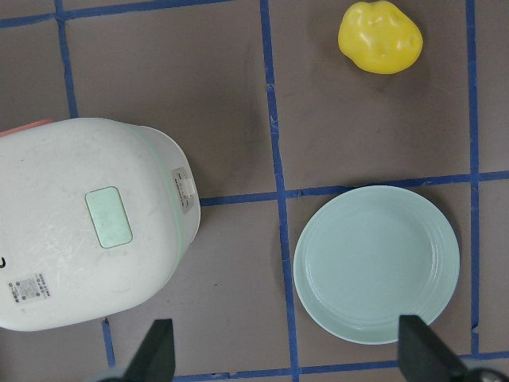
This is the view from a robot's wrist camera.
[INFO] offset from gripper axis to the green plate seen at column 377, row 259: right: 0.14 metres / down: 0.06 metres
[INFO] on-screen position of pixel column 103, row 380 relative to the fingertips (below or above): below
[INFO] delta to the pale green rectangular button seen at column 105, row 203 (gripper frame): left: 0.13 metres / up: 0.04 metres / forward: 0.12 metres
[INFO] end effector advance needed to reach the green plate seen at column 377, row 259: 0.30 metres
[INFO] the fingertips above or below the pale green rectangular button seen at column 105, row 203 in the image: below
